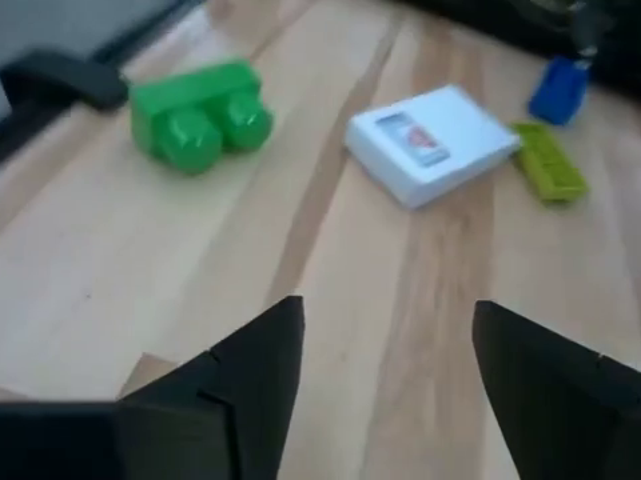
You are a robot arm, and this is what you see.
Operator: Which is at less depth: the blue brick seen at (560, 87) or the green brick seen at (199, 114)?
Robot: The green brick
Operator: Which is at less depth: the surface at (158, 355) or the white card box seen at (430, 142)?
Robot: The surface at (158, 355)
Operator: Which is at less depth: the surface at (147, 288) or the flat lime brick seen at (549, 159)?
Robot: The surface at (147, 288)
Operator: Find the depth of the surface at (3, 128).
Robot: Roughly 21.5 cm
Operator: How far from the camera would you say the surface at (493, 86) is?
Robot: Roughly 34.5 cm
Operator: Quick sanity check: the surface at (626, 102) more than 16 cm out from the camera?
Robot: Yes
